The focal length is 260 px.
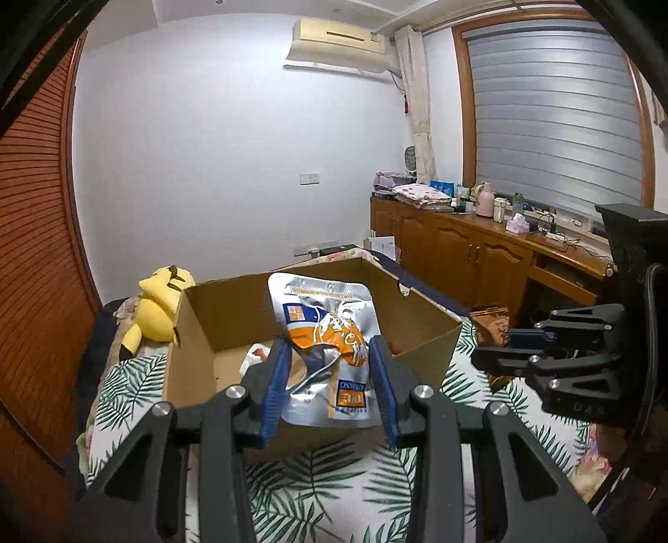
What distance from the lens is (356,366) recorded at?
115 millimetres

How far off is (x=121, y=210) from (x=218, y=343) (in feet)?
5.993

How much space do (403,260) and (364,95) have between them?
1545mm

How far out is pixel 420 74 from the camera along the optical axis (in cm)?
158.6

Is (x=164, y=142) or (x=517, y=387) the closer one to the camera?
(x=517, y=387)

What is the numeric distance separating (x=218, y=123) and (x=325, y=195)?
3.558 feet

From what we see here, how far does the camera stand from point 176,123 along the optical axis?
136.3 cm

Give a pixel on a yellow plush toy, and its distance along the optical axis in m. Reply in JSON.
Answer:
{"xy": [160, 304], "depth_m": 0.748}

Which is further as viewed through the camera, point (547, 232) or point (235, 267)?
point (235, 267)

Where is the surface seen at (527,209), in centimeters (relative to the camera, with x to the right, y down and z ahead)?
(132.1, -45.5, 131.2)

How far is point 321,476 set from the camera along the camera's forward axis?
0.211 m

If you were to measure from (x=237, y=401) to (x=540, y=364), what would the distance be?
0.161m

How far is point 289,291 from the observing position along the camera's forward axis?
0.125m

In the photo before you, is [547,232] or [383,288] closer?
[383,288]

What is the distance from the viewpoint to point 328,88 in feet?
5.690

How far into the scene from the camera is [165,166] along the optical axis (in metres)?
1.456

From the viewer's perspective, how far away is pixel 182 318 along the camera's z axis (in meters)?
0.290

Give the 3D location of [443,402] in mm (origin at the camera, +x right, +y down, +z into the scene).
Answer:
(36, 40, 71)
